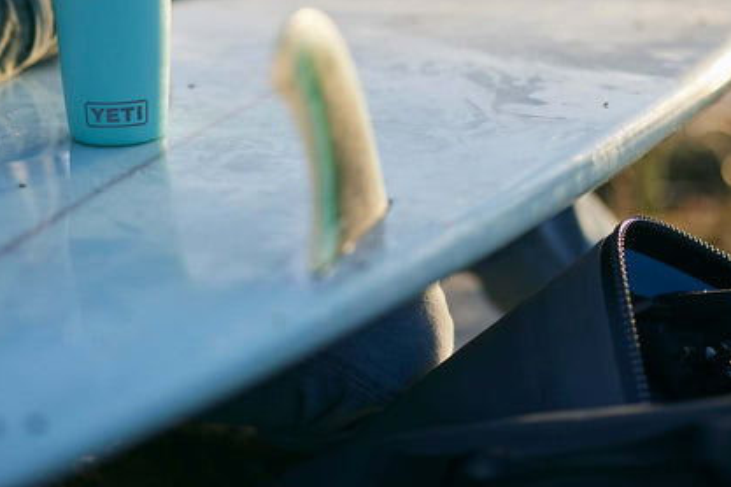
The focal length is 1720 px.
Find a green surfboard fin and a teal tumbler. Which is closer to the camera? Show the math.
Green surfboard fin: at (330, 134), depth: about 102.8 cm
Teal tumbler: at (113, 13), depth: about 114.5 cm
Compare the depths: 102.8 < 114.5
Answer: green surfboard fin
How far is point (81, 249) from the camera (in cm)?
105.2
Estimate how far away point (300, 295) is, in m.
0.995
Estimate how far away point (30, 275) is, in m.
1.023
